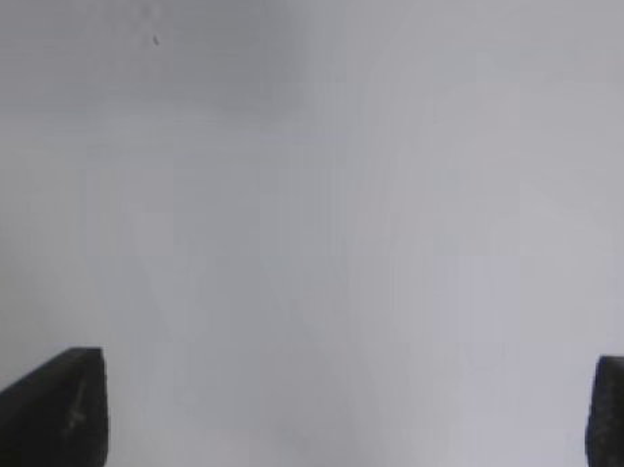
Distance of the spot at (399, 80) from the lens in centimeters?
26.6
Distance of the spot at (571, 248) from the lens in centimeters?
29.1
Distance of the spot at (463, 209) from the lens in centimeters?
28.2
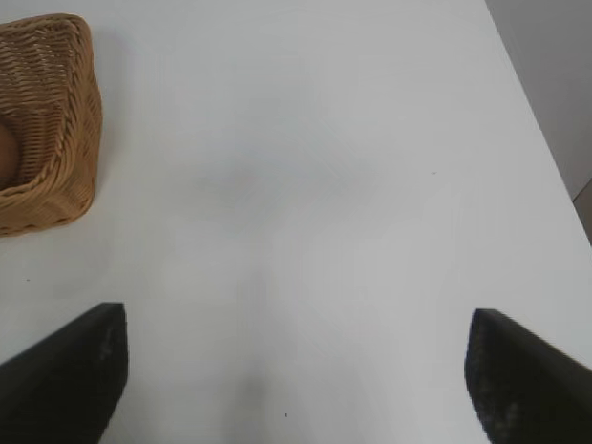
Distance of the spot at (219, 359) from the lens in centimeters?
34.9
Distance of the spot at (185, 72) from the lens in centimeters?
47.8
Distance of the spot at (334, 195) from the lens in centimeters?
40.5
